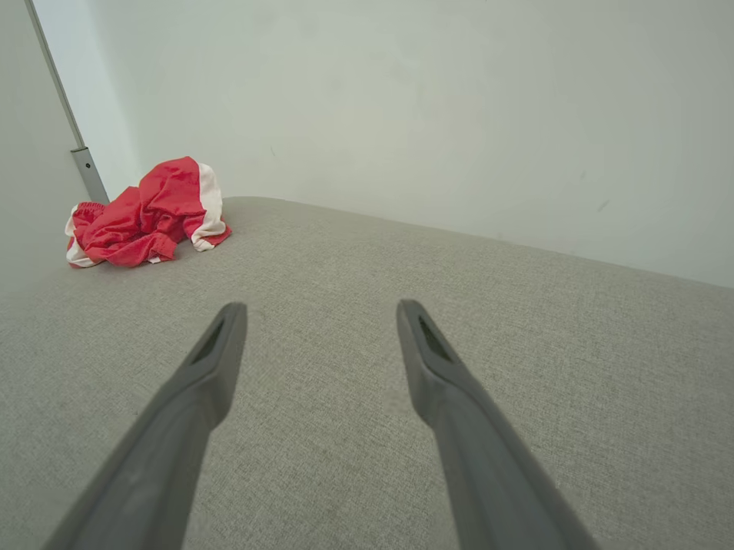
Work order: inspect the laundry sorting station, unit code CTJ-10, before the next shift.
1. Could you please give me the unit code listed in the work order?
CTJ-10
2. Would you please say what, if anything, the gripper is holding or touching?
Nothing at all.
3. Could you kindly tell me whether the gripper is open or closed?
The gripper is open.
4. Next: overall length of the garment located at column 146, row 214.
18.0 cm
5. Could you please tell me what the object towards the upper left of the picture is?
It is a crumpled red and white piece of fabric, probably a garment.
